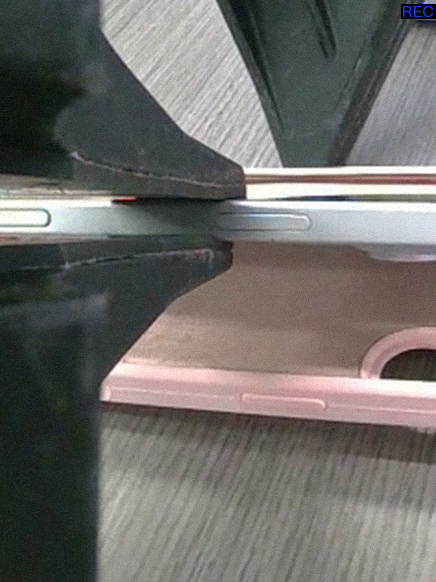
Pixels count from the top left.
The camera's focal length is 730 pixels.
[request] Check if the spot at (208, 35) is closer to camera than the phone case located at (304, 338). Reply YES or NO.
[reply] NO
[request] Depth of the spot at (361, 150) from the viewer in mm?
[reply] 217 mm, roughly.
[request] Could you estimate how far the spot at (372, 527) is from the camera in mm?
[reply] Estimated at 138 mm.
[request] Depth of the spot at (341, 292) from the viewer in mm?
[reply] Somewhere near 167 mm.
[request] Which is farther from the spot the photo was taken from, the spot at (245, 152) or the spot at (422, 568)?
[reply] That would be the spot at (245, 152).
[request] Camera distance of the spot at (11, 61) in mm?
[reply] 41 mm.
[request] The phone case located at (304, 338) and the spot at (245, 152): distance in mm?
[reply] Somewhere around 87 mm.
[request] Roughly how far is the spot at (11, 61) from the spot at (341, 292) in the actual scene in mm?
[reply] Around 133 mm.
